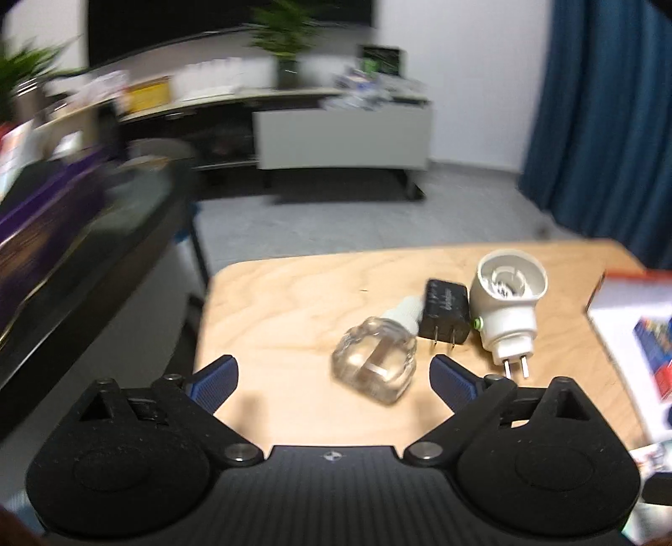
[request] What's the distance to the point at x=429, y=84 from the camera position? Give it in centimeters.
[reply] 120.9 cm
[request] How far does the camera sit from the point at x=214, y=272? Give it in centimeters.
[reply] 86.4 cm
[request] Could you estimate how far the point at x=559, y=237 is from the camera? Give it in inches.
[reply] 44.0 in
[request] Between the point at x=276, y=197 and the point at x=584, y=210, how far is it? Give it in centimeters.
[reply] 137.9 cm
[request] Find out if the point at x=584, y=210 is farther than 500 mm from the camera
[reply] yes
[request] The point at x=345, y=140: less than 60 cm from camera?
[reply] no
